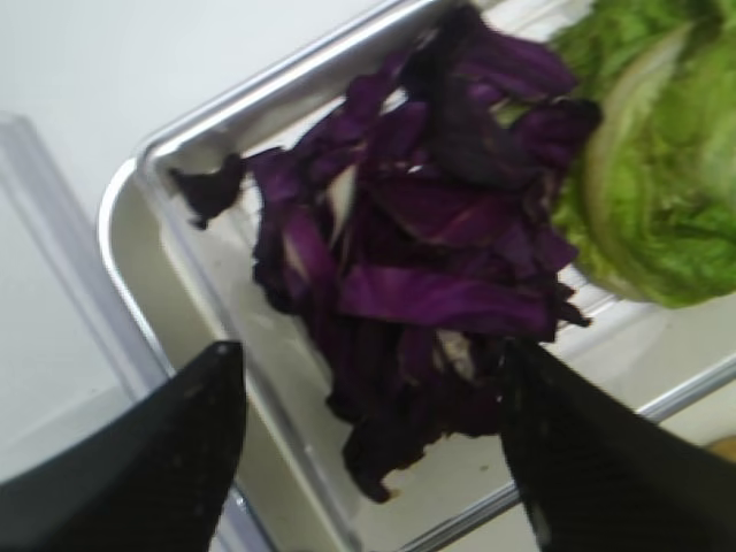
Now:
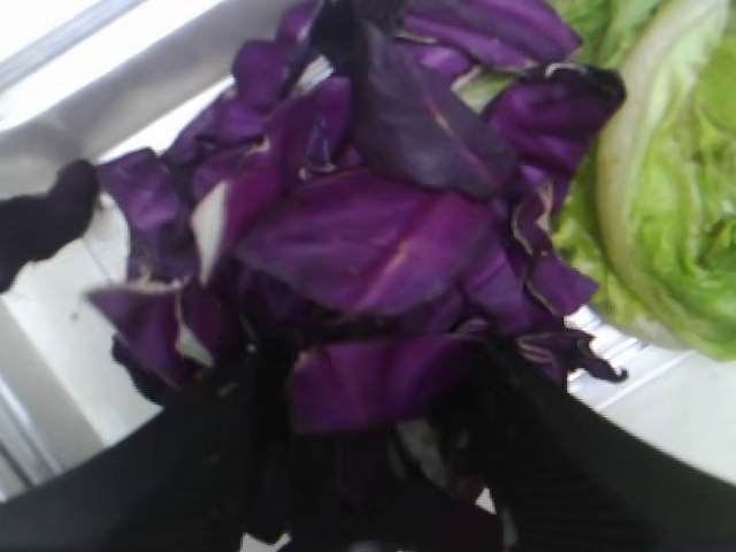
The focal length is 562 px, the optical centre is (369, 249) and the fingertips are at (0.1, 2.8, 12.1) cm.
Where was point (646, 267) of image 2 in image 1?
[616, 236]
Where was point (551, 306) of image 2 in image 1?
[546, 263]
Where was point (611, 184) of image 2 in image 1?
[593, 177]
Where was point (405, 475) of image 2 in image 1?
[443, 370]
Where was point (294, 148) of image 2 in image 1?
[380, 149]
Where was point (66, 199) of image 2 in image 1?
[226, 179]
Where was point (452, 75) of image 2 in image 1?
[490, 102]
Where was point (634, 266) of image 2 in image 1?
[607, 235]
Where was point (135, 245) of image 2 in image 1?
[266, 213]
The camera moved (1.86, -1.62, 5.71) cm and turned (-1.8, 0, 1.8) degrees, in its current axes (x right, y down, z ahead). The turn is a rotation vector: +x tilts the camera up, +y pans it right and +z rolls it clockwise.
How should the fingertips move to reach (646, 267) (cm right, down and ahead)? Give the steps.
Same point in image 1: (616, 236)
Lens distortion: small
Without the rotation = (616, 236) rotated by (1.8, 0, -1.8) degrees = (616, 211)
Parallax in y = 211 − 267 = -56 px
Pixels from centre = 211 − 249 = -38 px
Depth = (focal length × move down − pixels from centre × move ahead) / parallax = (562 × (-1.62) − (-38) × 5.71) / (-56) = (-910.44 − (-216.98)) / (-56) = -693.46 / (-56) = 12.4 cm
Right of the camera = (x − centre x) × depth / focal length = (646 − 369) × 12.4 / 562 = 6.1 cm
Down from the camera = (y − centre y) × depth / focal length = (267 − 249) × 12.4 / 562 = 0.4 cm
From the fingertips = (right, down, depth) − fingertips = (6.1, 0.4, 12.4) − (0.1, 2.8, 12.1) = (6.0, -2.4, 0.3) cm
Would the fingertips close on that exact spot? no
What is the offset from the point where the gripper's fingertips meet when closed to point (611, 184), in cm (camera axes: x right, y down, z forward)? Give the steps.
Same point in image 1: (593, 177)
Lens distortion: small
Without the rotation = (593, 177) rotated by (1.8, 0, -1.8) degrees = (591, 152)
Parallax in y = 152 − 184 = -32 px
Pixels from centre = 152 − 249 = -97 px
Depth = (focal length × move down − pixels from centre × move ahead) / parallax = (562 × (-1.62) − (-97) × 5.71) / (-32) = (-910.44 − (-553.87)) / (-32) = -356.57 / (-32) = 11.1 cm
Right of the camera = (x − centre x) × depth / focal length = (611 − 369) × 11.1 / 562 = 4.8 cm
Down from the camera = (y − centre y) × depth / focal length = (184 − 249) × 11.1 / 562 = -1.3 cm
From the fingertips = (right, down, depth) − fingertips = (4.8, -1.3, 11.1) − (0.1, 2.8, 12.1) = (4.7, -4.1, -1.0) cm
Would the fingertips close on that exact spot? no
